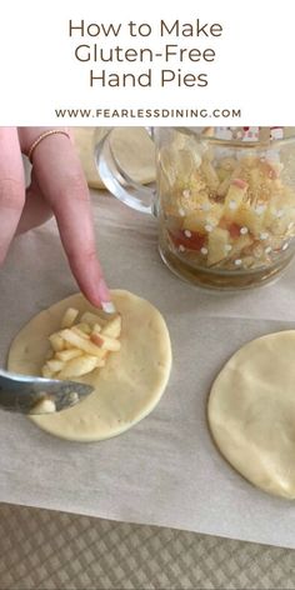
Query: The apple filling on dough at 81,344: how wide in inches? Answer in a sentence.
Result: A grasp on the apple filling on dough at 81,344 requires a jaw opening of about 1.5 inches.
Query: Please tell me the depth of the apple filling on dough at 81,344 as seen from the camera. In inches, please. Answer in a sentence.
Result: The apple filling on dough at 81,344 lies at roughly 28.5 inches from the camera.
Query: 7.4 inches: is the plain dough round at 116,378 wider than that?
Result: Nope.
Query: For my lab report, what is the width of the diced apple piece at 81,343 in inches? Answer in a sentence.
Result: The diced apple piece at 81,343 has a width of 0.3 inches.
